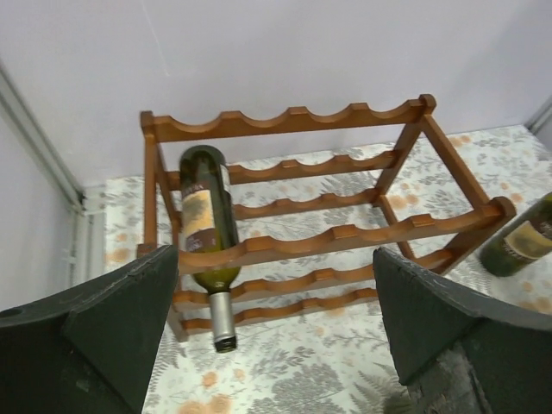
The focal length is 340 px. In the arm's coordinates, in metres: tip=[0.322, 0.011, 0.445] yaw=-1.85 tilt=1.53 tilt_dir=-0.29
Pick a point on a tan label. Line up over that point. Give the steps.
Tan label: at (208, 216)
Where the gripper would land: (255, 403)
Gap right in the image ≈ -0.074 m
Gap up in the image ≈ 0.190 m
Image right, in the arm's axes = (cos(yaw), sin(yaw)) = (cos(-1.85), sin(-1.85)) = (-0.276, -0.961)
Image up, in the arm's axes = (-sin(yaw), cos(yaw)) = (0.961, -0.276)
Move = gap right · image right + gap up · image up = -0.074 · (-0.276, -0.961) + 0.190 · (0.961, -0.276) = (0.203, 0.019) m
Goal = tip + move = (0.322, 0.011) + (0.203, 0.019) = (0.525, 0.030) m
Distance to move = √(0.203² + 0.019²) = 0.204 m
Lined up before the move (within 0.02 m)? 0.204 ≥ 0.02, so no
